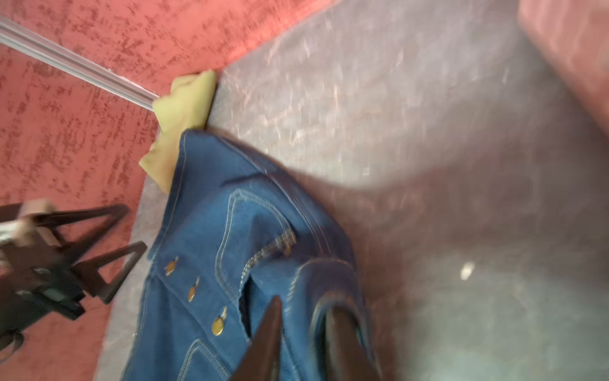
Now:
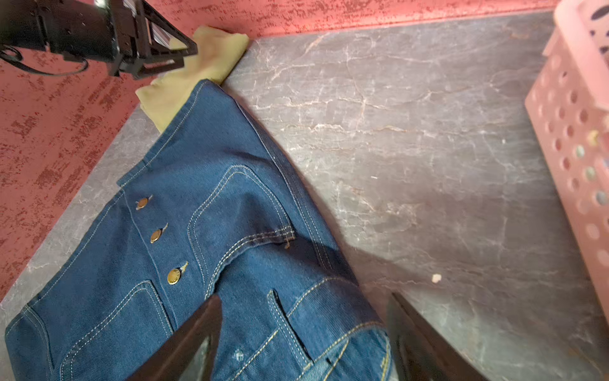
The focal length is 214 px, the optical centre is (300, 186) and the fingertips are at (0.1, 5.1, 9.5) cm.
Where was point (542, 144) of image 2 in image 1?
[555, 66]
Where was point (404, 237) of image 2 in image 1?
[416, 232]
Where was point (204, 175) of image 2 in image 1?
[212, 216]
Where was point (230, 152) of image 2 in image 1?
[225, 184]
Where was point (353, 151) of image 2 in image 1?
[338, 151]
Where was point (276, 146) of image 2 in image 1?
[265, 159]
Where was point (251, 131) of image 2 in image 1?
[240, 157]
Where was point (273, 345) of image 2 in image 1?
out of view
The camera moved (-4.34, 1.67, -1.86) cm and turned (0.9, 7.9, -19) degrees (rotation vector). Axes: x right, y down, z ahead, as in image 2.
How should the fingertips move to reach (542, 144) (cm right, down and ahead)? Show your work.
Same point in image 1: (555, 66)
Lens distortion: small
Corrected for the turn = (555, 66) rotated by (-0.9, -7.9, 19) degrees = (512, 159)
Disparity in x = 512 − 542 = -30 px
Pixels from centre = 512 − 300 = 212 px
Depth = (focal length × move right − pixels from centre × move ahead) ÷ disparity = (214 × (-4.34) − 212 × (-1.86)) ÷ (-30) = (-928.76 − (-394.32)) ÷ (-30) = -534.44 ÷ (-30) = 17.8 cm
Right of the camera ≈ 20.3 cm
Down from the camera ≈ -3.3 cm
Offset = (right, down, depth) − fingertips = (20.3, -3.3, 17.8) − (0.1, 5.1, 9.5) = (20.2, -8.4, 8.3) cm
Is that point where the fingertips would close? no
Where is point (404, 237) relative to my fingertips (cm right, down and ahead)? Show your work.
Same point in image 1: (416, 232)
Lens distortion: small
Corrected for the turn = (416, 232) rotated by (-0.9, -7.9, 19) degrees = (361, 262)
Disparity in x = 361 − 404 = -43 px
Pixels from centre = 361 − 300 = 61 px
Depth = (focal length × move right − pixels from centre × move ahead) ÷ disparity = (214 × (-4.34) − 61 × (-1.86)) ÷ (-43) = (-928.76 − (-113.46)) ÷ (-43) = -815.3 ÷ (-43) = 19.0 cm
Right of the camera ≈ 9.3 cm
Down from the camera ≈ 4.2 cm
Offset = (right, down, depth) − fingertips = (9.3, 4.2, 19.0) − (0.1, 5.1, 9.5) = (9.2, -0.9, 9.5) cm
Is that point where the fingertips would close? no
